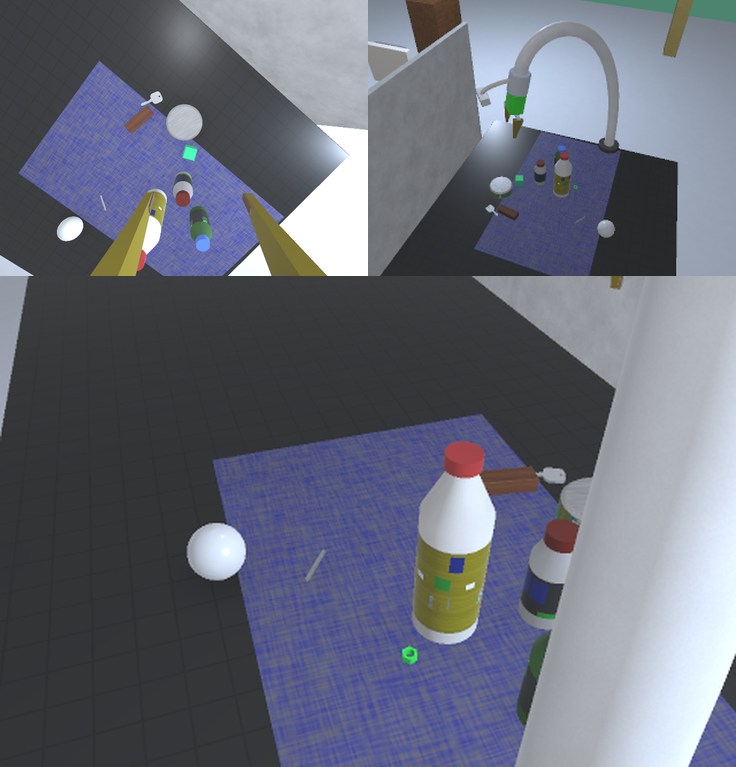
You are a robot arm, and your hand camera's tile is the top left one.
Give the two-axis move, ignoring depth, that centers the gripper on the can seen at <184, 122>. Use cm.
1.8 cm left, 0.8 cm up
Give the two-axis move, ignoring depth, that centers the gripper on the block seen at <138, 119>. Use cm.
12.8 cm left, 1.1 cm up
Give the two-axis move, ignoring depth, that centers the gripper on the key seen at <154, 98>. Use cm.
9.2 cm left, 5.7 cm up
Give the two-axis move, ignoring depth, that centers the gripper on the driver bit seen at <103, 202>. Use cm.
23.9 cm left, 21.6 cm down
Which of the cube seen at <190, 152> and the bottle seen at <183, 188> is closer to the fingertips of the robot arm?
The bottle
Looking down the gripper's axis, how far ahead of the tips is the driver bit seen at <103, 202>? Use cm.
Approximately 23.2 cm
